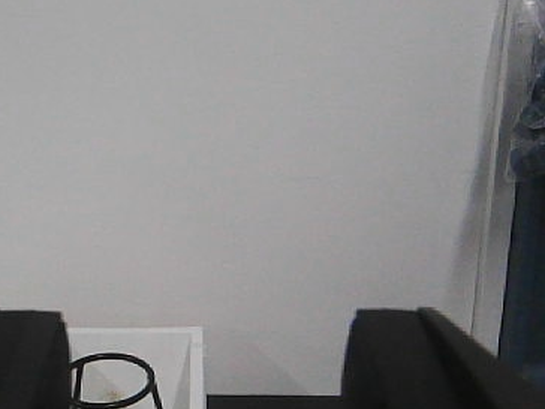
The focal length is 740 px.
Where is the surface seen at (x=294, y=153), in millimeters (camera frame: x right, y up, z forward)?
(22, 51, 759)

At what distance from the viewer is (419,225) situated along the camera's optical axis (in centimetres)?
79.1

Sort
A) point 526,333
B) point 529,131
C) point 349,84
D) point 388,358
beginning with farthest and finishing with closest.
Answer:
point 526,333 → point 349,84 → point 529,131 → point 388,358

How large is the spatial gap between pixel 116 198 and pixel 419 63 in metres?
0.335

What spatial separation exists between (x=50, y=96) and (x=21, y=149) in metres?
0.063

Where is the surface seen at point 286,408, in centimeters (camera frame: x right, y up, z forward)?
(1.4, -21.9, 81.7)

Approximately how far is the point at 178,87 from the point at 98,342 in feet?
0.867

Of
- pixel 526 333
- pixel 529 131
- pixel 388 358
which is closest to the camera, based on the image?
pixel 388 358

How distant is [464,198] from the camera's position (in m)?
0.785

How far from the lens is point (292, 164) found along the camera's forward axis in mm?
762

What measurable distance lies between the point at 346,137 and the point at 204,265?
0.202m

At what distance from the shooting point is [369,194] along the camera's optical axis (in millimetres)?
777

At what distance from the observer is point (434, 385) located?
100mm

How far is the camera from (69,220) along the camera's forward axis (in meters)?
0.765

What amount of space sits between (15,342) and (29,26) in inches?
25.85

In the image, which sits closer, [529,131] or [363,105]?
[529,131]

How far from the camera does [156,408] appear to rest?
63.7cm

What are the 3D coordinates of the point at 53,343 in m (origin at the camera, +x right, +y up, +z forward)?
(-0.032, -0.021, 0.108)

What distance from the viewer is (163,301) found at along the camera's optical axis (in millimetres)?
800

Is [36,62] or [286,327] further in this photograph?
[286,327]

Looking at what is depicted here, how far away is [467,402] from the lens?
0.095 m

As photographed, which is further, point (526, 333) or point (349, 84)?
point (526, 333)

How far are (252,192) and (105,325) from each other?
22.0cm
